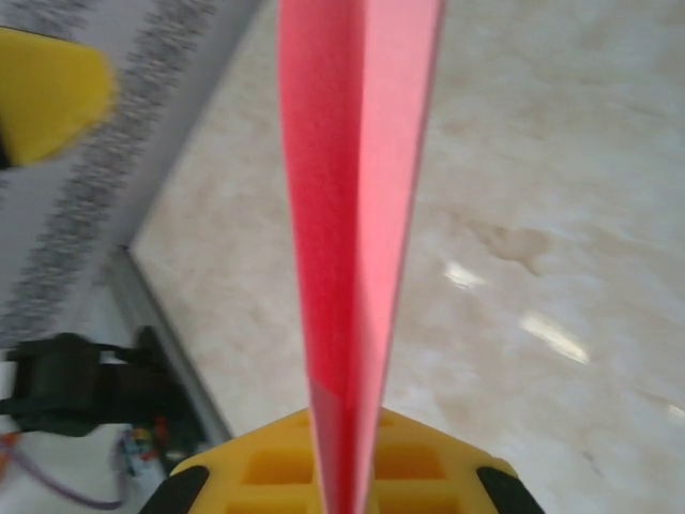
Question: Distance of point x=491, y=273 relative to point x=78, y=427, in cm?
Answer: About 38.6 cm apart.

Question: depth from camera for point x=194, y=250
Use cm.
Answer: Approximately 52.4 cm.

Question: Depth of point x=415, y=367 from the viewer, in cm?
Answer: About 29.6 cm from the camera.

Question: Guess how far point x=10, y=232 is from the lens. Use cm.
Answer: 57.7 cm, roughly.

Question: Which sits in front relative to the camera, point x=188, y=399 or point x=491, y=273?
Answer: Going with point x=491, y=273.

Question: How far off is point x=415, y=367 from point x=10, y=232, in cm?
Answer: ~59.5 cm

Question: What's the distance from my viewpoint to point x=562, y=376, in cm?
Answer: The depth is 23.7 cm.

Question: I want to know how far point x=78, y=427 is from the camera. Use cm.
Answer: I'd say 38.3 cm.

